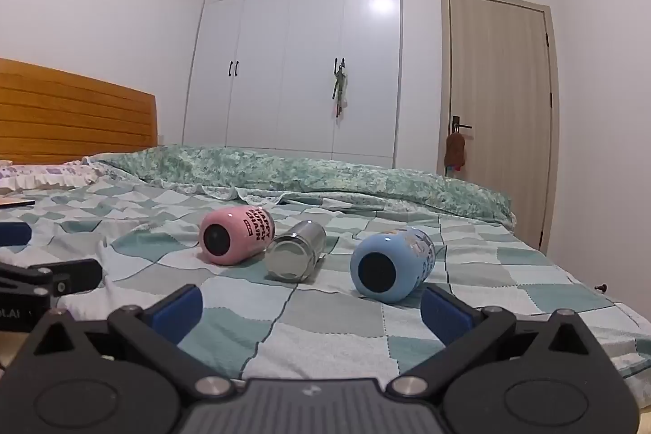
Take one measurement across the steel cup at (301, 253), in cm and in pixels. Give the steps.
Physical size ≈ 6.1 cm
Endpoints: (273, 240), (317, 261)
Apparent size = √((317 - 273)² + (261 - 240)²) = 49 px
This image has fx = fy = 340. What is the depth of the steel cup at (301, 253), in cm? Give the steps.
Depth = focal length × physical size / apparent size = 340 × 6.1 / 49 = 42.3 cm
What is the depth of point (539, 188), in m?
1.996
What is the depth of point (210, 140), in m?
2.589
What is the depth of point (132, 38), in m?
1.867
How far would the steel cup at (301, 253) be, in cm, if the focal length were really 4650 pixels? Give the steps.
Depth = focal length × physical size / apparent size = 4650 × 6.1 / 49 = 578.9 cm
